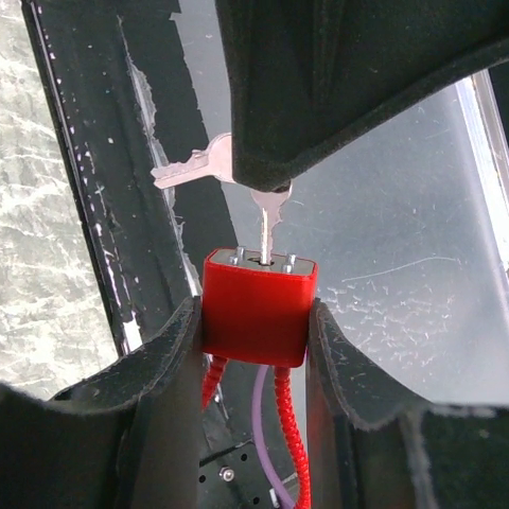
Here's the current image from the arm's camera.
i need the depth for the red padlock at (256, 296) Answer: Depth: 5.2 inches.
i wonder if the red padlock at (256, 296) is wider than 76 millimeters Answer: nope
